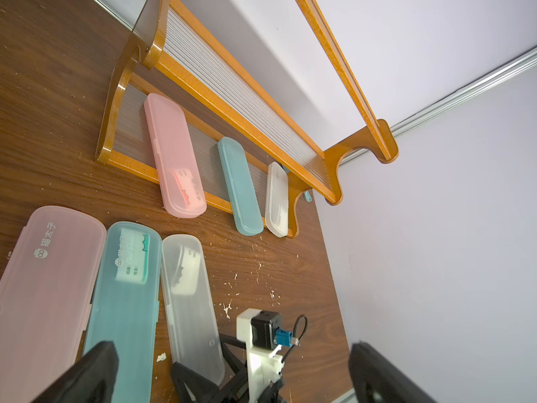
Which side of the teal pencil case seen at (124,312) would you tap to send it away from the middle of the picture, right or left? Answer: Right
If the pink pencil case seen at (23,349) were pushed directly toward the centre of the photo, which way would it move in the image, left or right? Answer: Right
